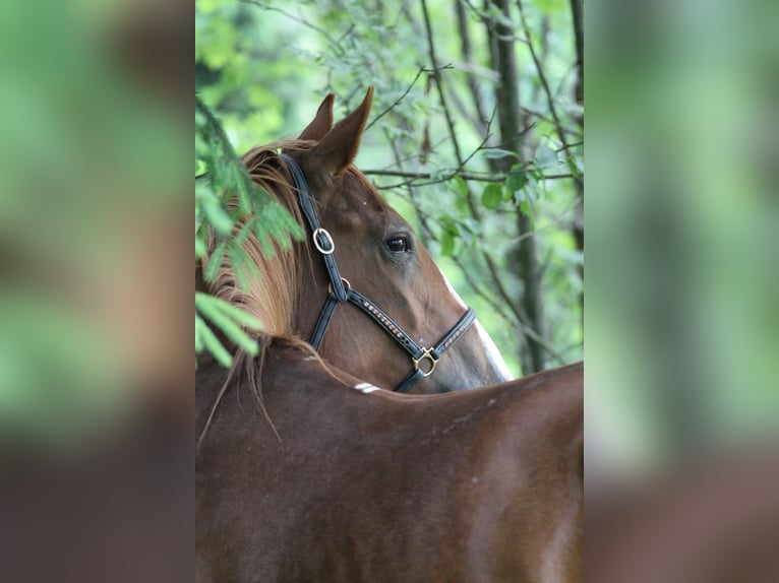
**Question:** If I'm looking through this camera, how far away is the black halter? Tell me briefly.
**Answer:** The black halter is at a depth of 7.3 feet.

